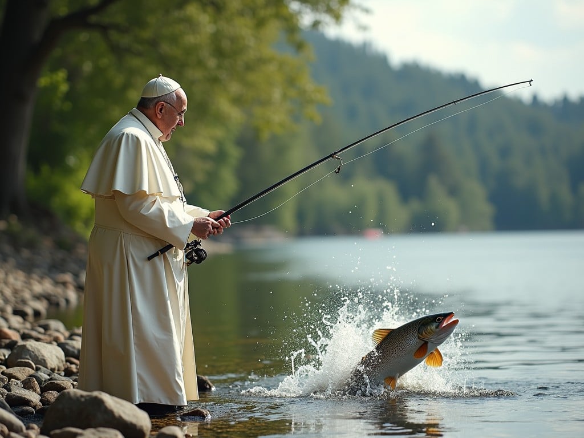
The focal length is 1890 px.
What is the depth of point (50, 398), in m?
13.52
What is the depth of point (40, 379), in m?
14.76
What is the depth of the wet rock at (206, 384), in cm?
1560.2
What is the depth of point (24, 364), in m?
15.69
